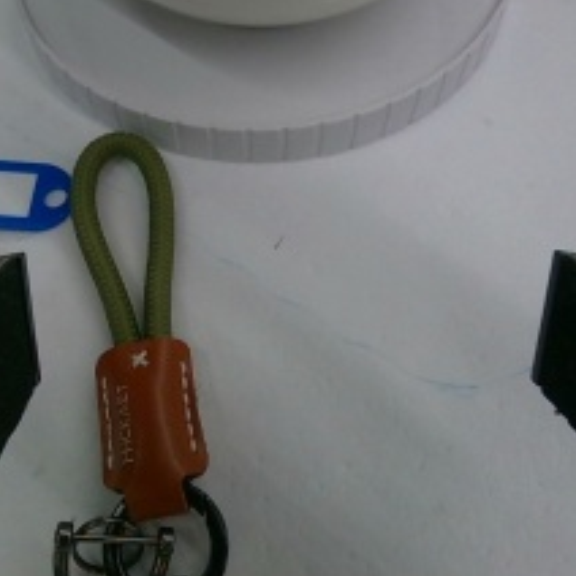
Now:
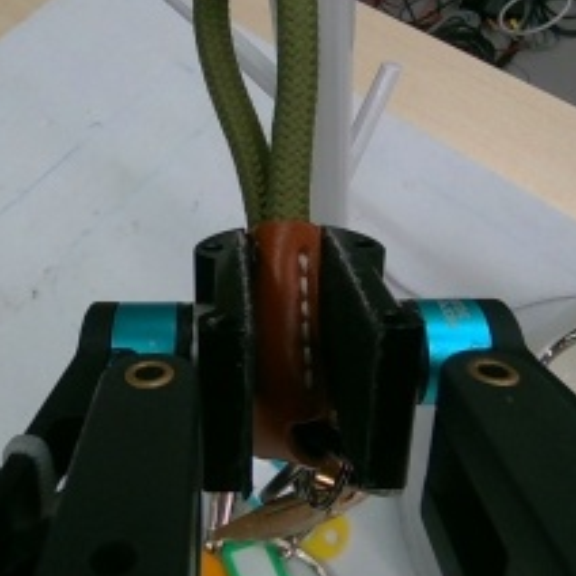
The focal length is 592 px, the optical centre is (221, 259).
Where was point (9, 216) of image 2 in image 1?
out of view
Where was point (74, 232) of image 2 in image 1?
out of view
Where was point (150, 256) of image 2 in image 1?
out of view
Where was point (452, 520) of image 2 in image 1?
on the gripper
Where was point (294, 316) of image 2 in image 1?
moved
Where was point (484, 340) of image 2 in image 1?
on the gripper
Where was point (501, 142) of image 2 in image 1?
out of view
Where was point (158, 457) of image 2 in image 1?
on the gripper
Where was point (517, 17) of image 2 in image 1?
out of view
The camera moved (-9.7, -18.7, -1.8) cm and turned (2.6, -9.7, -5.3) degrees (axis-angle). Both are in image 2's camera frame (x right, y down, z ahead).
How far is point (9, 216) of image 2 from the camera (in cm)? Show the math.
Match in image 1: out of view, so can't triangulate
Depth ≈ 34.3 cm
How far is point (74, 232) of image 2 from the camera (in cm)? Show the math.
Match in image 1: out of view, so can't triangulate
Depth ≈ 33.0 cm
